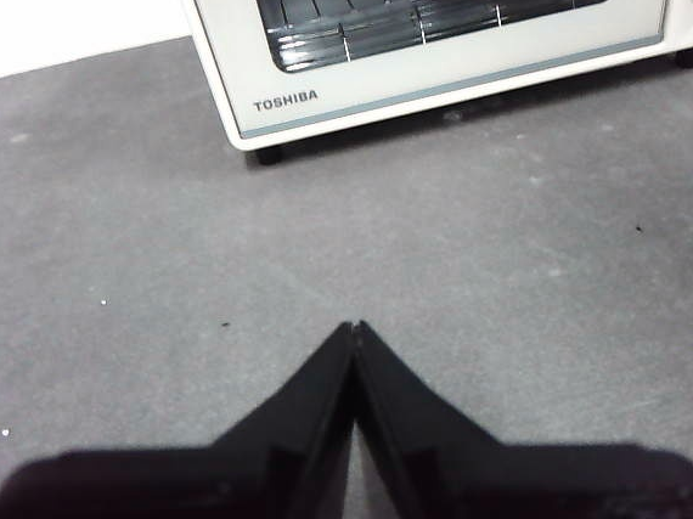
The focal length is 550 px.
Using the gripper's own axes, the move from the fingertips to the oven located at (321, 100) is 2.2 centimetres left, 2.2 centimetres up and 27.2 centimetres forward.
